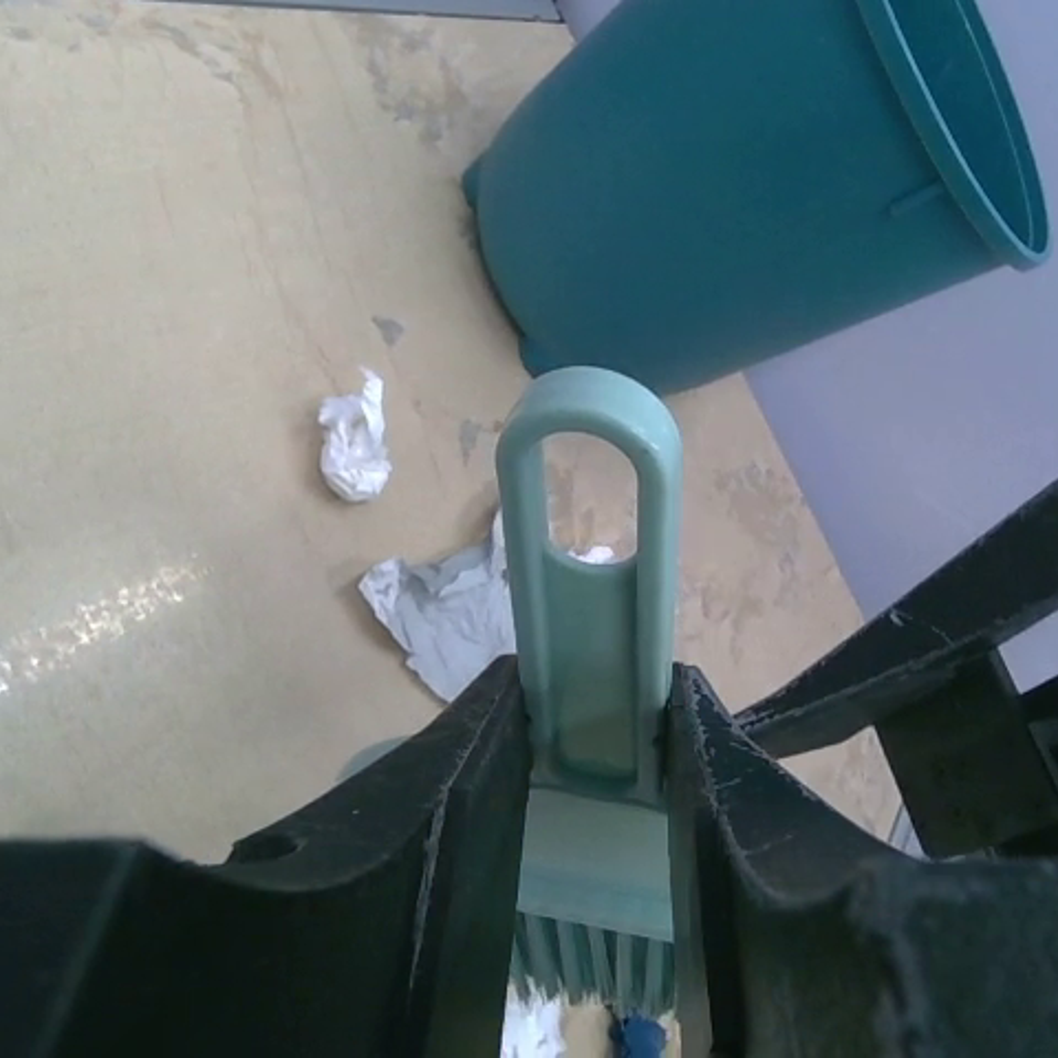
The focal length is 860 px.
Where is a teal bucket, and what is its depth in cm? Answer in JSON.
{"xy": [735, 177], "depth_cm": 39.8}
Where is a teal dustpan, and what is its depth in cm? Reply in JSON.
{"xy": [594, 935], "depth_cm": 17.0}
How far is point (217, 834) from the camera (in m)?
0.324
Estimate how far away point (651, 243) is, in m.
0.437
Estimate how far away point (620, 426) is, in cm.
9.8
